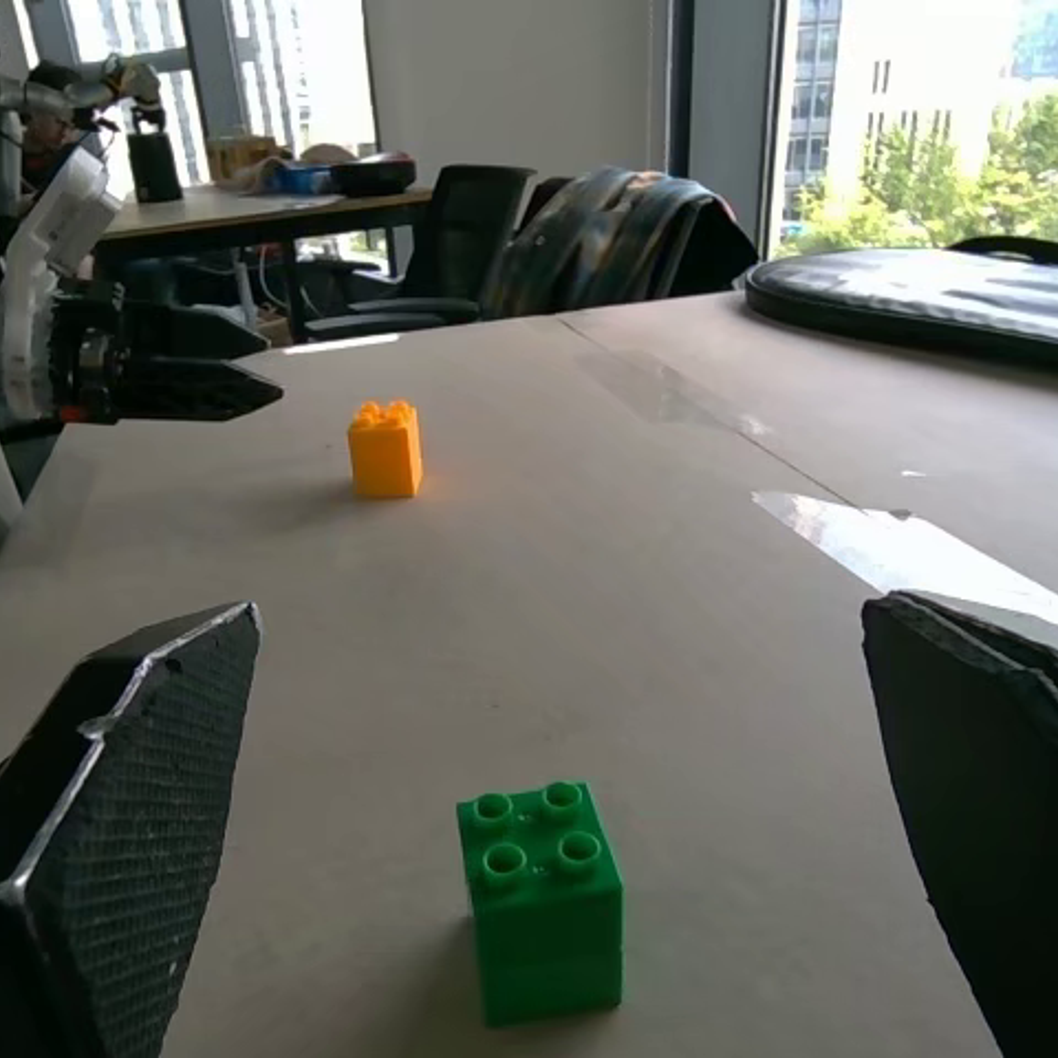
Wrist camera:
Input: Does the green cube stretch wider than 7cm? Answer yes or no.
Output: No.
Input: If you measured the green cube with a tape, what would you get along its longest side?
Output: 4.7cm.
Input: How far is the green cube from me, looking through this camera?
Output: 17.6cm.
